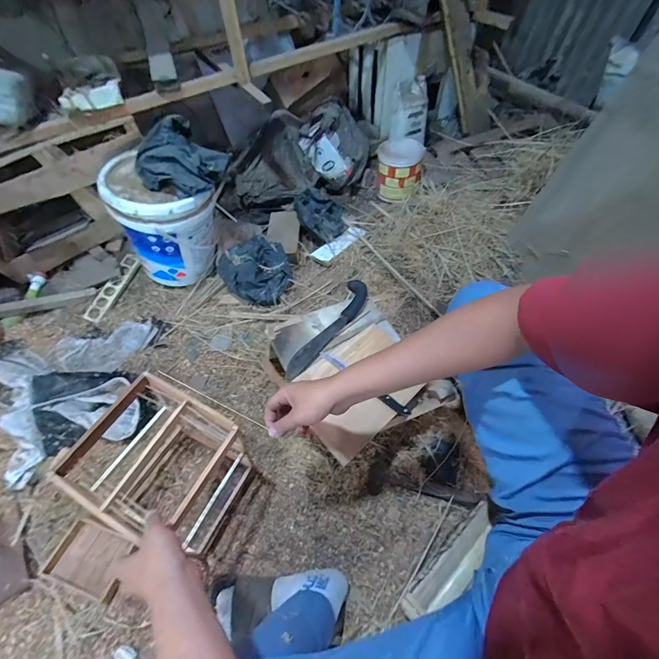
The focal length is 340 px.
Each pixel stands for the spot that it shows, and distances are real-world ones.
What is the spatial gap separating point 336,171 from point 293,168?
0.179 m

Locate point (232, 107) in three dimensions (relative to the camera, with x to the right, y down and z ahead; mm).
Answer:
(-428, -977, 1477)

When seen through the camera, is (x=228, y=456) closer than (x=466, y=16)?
Yes

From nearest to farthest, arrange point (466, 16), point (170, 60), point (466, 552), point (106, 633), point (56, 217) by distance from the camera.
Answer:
point (466, 552)
point (106, 633)
point (170, 60)
point (56, 217)
point (466, 16)

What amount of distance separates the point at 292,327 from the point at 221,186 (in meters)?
0.982

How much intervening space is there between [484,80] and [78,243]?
1815mm

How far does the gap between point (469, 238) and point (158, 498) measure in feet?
3.947

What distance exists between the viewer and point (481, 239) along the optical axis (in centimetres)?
114.4

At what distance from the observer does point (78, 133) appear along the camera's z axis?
0.930m

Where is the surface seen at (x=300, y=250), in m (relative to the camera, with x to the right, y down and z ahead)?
(-0.110, -0.296, 1.256)

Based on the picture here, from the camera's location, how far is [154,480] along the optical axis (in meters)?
0.842

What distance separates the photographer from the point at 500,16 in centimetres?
137.0

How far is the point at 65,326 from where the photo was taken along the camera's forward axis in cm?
107.9

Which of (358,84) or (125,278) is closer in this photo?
(125,278)

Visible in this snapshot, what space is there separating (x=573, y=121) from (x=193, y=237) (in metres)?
1.657

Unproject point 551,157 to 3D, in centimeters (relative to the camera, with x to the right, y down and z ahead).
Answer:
(89.2, -69.2, 134.8)

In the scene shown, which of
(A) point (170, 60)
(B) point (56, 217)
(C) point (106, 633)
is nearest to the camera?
(C) point (106, 633)

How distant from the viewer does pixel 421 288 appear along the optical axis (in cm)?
118.1

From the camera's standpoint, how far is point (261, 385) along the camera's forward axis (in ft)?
3.163

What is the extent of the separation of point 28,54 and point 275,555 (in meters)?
1.757

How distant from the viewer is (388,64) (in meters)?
1.316

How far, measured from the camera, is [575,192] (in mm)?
1128

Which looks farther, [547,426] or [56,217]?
[56,217]
